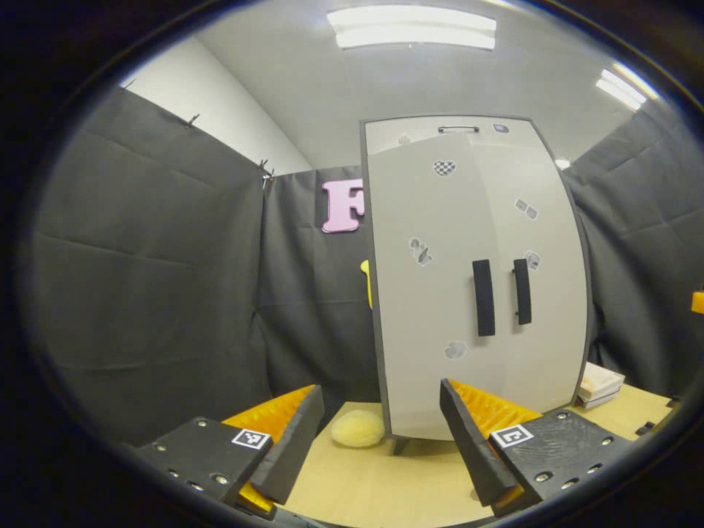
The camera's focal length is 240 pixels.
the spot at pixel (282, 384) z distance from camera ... 0.75 meters
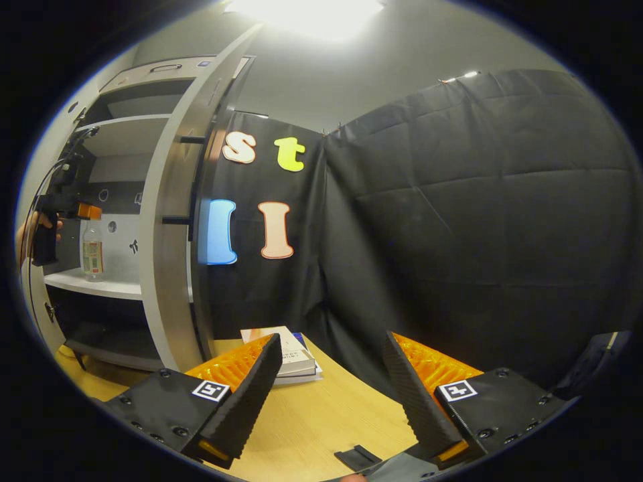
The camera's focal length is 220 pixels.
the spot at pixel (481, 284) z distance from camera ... 0.53 meters
